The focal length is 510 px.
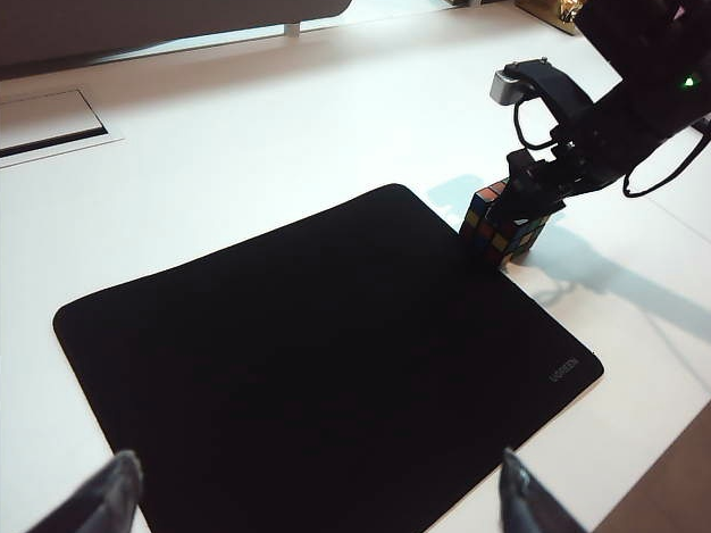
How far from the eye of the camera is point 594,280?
527 millimetres

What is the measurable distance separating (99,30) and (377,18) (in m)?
0.449

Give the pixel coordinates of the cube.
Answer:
[499, 225]

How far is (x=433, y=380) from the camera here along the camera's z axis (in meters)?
0.414

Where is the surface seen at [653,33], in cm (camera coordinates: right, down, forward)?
(19.6, -15.3, 33.6)

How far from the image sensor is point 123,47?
2.074 ft

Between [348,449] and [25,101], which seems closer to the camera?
[348,449]

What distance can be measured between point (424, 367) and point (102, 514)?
1.161ft

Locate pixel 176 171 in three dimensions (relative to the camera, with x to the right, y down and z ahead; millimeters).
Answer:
(-183, -98, 534)

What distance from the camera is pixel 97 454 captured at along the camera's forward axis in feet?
1.120

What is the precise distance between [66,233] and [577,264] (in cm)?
49.2

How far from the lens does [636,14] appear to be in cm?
33.6

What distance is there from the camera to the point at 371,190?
1.844 feet

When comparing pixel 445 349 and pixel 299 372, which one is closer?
pixel 299 372

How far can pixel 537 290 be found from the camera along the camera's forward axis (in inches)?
19.83

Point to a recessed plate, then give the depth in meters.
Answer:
(44, 122), 0.551 meters

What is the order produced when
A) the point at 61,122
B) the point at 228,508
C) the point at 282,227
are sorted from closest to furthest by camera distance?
the point at 228,508 → the point at 282,227 → the point at 61,122

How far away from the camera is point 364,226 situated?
521mm

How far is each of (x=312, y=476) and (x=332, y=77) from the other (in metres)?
0.542
